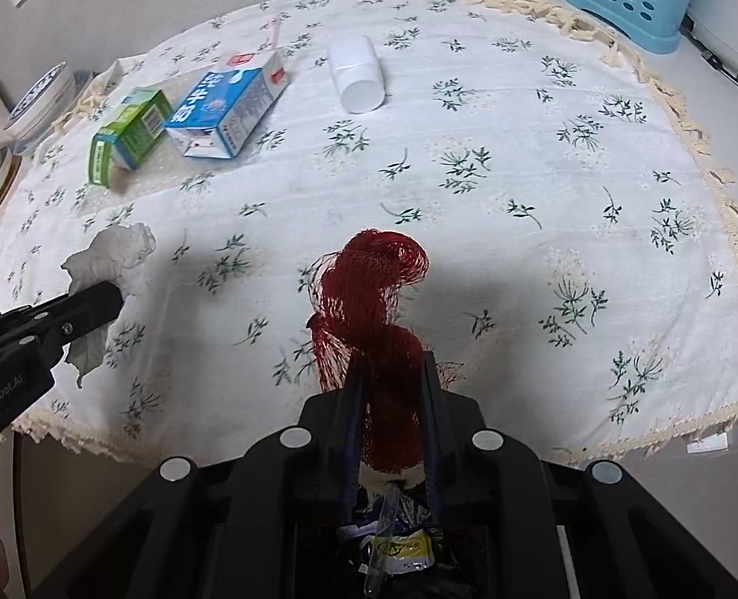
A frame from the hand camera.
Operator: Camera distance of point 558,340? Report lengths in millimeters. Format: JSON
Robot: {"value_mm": 199}
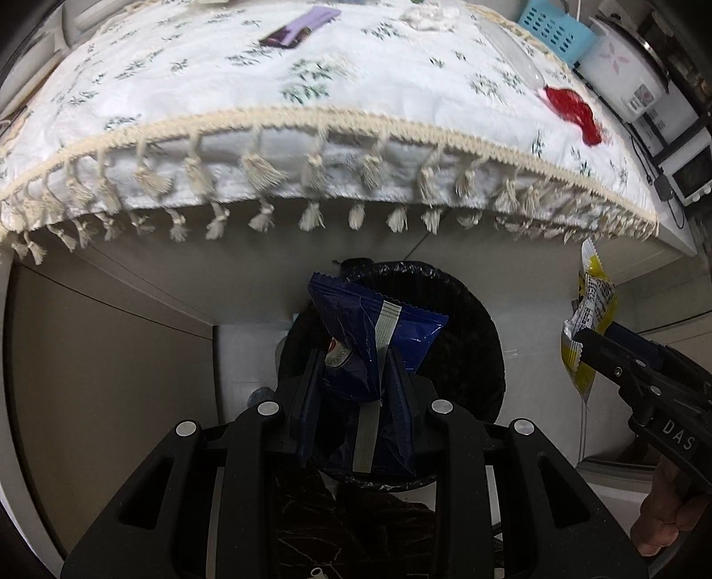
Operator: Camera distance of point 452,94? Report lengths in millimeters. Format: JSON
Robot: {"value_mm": 124}
